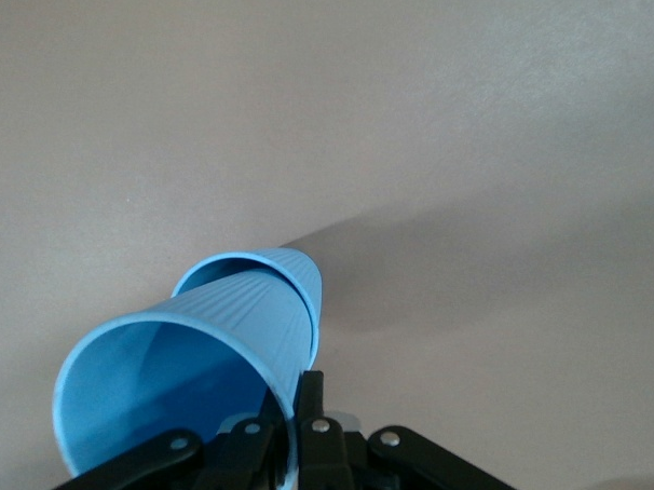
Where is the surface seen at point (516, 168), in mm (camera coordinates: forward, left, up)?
(292, -133, 53)

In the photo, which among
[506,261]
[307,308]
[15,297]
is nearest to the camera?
[307,308]

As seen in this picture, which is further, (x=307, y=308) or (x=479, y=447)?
(x=479, y=447)

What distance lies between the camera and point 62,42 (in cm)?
32.7

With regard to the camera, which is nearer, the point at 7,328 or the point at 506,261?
the point at 506,261

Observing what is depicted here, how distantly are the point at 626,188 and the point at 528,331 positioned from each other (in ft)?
0.392

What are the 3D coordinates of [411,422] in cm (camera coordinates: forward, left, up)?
(33.2, -6.7, -14.1)

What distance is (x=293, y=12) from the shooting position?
0.298m

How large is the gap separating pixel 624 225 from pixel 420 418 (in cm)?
20.5

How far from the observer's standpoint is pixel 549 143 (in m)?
0.286

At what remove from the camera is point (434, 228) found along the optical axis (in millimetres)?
306

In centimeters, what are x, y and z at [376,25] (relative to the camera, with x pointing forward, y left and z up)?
(29.1, -3.5, 15.5)

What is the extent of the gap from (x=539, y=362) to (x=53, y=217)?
0.408 m

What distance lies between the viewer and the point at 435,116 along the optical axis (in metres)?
0.294

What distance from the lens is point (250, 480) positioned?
9.0 cm

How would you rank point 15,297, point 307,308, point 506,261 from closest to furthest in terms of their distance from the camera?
point 307,308
point 506,261
point 15,297

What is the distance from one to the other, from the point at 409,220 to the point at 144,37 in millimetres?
247

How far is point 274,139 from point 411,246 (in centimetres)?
13.0

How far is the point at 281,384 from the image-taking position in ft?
0.415

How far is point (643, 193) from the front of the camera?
11.11 inches

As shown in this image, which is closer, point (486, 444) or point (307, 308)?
point (307, 308)

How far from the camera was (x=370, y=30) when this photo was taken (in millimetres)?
292

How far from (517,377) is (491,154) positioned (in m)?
0.167
